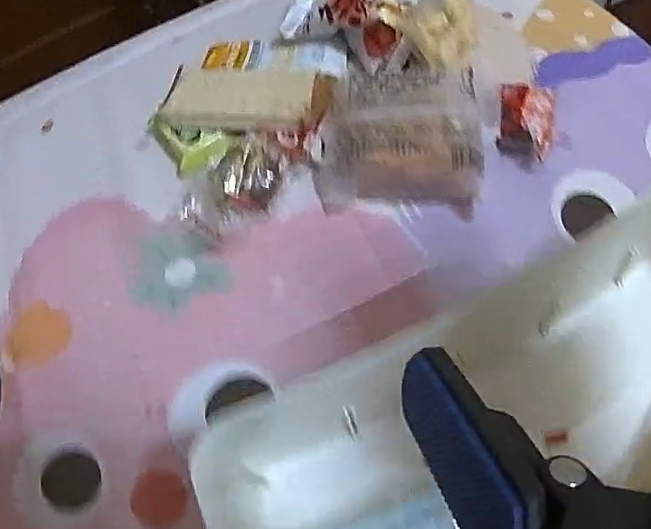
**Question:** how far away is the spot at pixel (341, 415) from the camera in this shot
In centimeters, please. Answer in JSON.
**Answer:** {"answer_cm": 25.4}

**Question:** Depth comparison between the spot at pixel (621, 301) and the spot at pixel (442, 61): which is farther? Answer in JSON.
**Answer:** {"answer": "spot at pixel (442, 61)"}

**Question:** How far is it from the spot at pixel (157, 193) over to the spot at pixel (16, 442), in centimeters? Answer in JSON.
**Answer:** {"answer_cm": 20.0}

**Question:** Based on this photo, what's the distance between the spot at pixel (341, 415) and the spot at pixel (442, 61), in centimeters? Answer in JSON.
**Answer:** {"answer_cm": 25.9}

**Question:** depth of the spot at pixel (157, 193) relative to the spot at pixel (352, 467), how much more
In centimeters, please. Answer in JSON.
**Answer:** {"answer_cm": 11.0}

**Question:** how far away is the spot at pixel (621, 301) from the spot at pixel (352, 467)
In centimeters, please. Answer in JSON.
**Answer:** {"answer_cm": 17.9}

